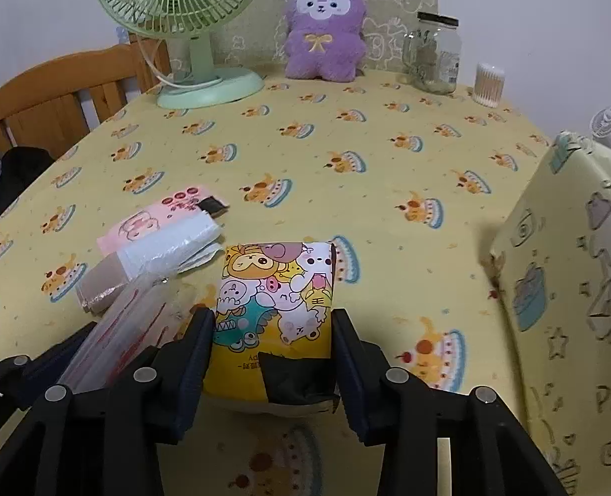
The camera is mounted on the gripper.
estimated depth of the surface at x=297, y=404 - 94mm
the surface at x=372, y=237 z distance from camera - 196mm
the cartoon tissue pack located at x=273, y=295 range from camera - 119mm
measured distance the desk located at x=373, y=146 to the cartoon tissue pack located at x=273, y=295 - 219mm
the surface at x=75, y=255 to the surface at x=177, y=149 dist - 157mm
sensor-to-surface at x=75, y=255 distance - 179mm
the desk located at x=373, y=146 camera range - 286mm
